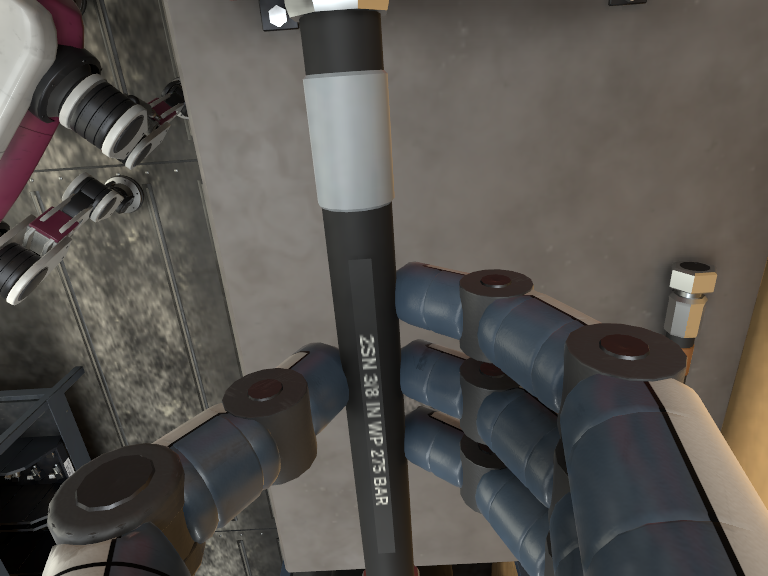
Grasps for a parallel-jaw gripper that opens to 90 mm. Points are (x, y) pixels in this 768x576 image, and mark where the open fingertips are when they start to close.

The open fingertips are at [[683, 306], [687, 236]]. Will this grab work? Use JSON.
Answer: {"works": true}

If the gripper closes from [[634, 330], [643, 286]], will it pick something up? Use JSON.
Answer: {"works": false, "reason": "misses"}

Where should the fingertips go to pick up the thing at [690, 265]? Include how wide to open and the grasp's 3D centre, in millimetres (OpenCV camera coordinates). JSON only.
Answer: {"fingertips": [[680, 295], [689, 248]], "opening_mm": 39, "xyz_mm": [237, -12, 375]}

